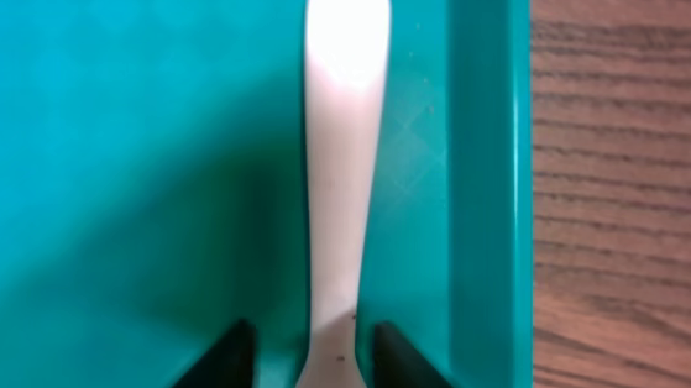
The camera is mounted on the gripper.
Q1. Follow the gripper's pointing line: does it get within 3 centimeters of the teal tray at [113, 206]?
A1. no

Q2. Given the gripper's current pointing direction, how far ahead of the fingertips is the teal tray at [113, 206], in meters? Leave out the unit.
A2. 0.031

